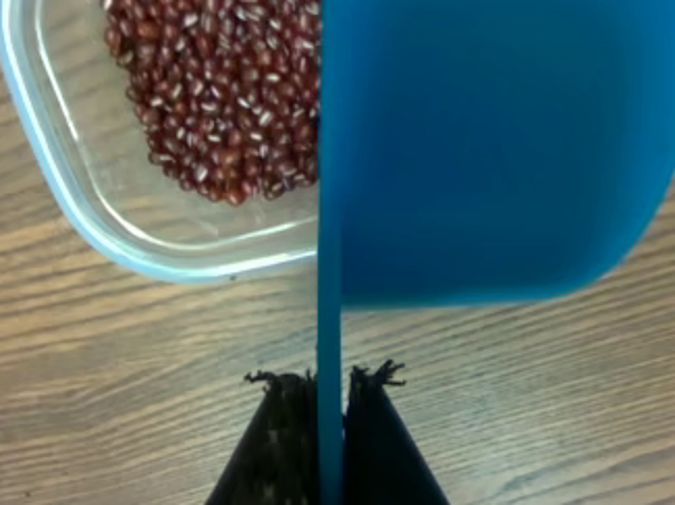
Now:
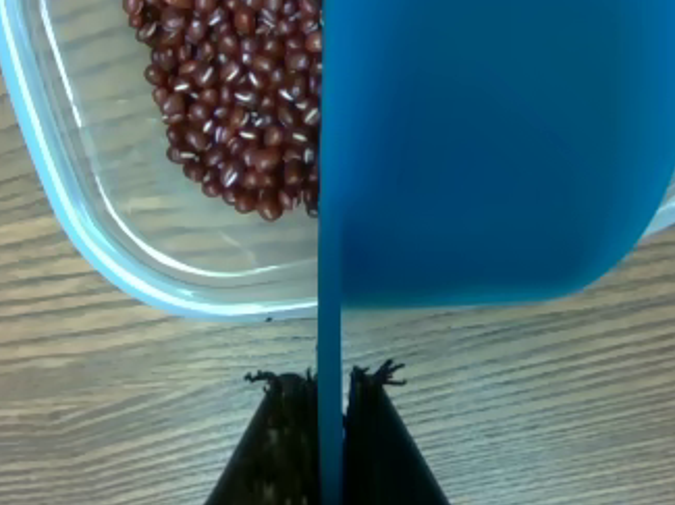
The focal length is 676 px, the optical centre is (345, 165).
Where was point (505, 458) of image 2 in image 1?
[459, 403]
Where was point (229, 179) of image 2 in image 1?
[201, 175]
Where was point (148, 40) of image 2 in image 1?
[127, 66]
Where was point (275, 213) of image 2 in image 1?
[239, 199]
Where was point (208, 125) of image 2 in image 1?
[181, 132]
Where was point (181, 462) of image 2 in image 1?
[181, 427]
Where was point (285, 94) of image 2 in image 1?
[243, 102]
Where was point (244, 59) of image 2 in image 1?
[206, 76]
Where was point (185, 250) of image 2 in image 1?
[172, 241]
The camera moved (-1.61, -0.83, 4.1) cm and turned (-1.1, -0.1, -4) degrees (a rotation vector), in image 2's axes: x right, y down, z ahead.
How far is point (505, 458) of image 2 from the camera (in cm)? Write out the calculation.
Same point in image 1: (459, 403)
Lens distortion: small
Corrected for the turn = (459, 403) rotated by (1.1, 0.1, 4) degrees = (443, 396)
Parallax in x = 443 − 505 = -62 px
Pixels from centre = 443 − 345 = 98 px
Depth = (focal length × move right − pixels from centre × move ahead) / parallax = (676 × (-1.61) − 98 × 4.1) / (-62) = (-1088.36 − 401.8) / (-62) = -1490.16 / (-62) = 24.0 cm
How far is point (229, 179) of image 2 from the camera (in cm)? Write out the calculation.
Same point in image 1: (201, 175)
Lens distortion: small
Corrected for the turn = (201, 175) rotated by (1.1, 0.1, 4) degrees = (202, 152)
Parallax in x = 202 − 229 = -27 px
Pixels from centre = 202 − 345 = -143 px
Depth = (focal length × move right − pixels from centre × move ahead) / parallax = (676 × (-1.61) − (-143) × 4.1) / (-27) = (-1088.36 − (-586.3)) / (-27) = -502.06 / (-27) = 18.6 cm
